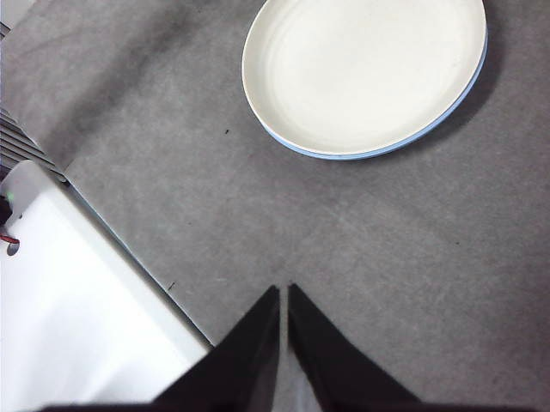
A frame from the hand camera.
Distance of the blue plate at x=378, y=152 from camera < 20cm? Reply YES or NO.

NO

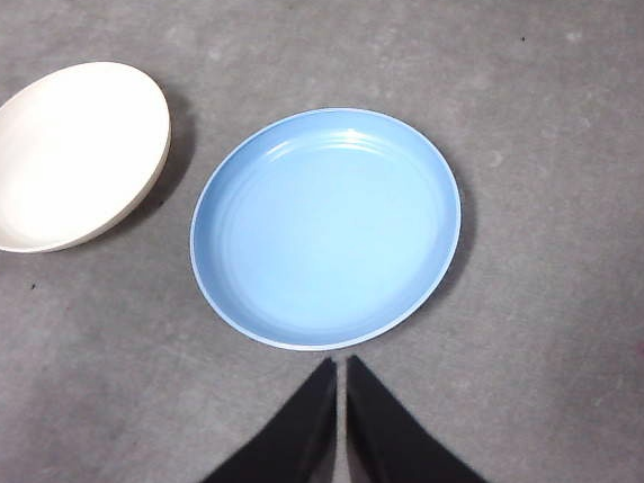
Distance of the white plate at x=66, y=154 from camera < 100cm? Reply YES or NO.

YES

